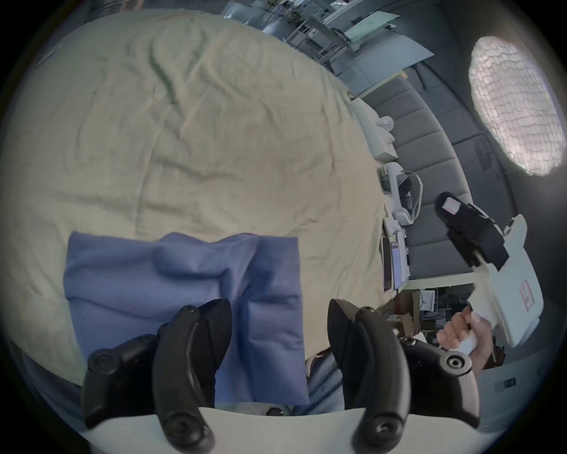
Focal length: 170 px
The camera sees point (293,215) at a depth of 25 cm.
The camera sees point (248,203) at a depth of 21 cm.
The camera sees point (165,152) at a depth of 15 cm.
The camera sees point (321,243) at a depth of 28 cm.
